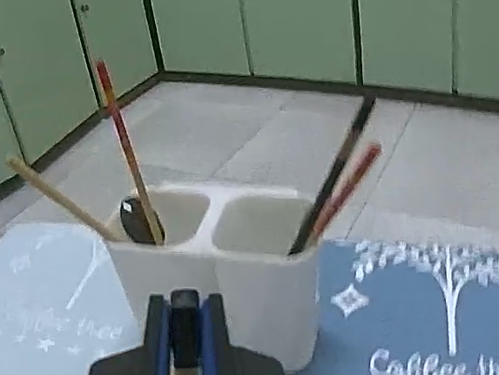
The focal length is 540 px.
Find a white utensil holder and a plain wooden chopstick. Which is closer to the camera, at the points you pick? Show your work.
White utensil holder: pixel (227, 235), depth ≈ 37.4 cm
Plain wooden chopstick: pixel (43, 187), depth ≈ 33.3 cm
Comparison: 33.3 < 37.4
Answer: plain wooden chopstick
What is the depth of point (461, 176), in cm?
140.7
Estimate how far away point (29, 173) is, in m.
0.325
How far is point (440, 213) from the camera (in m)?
1.291
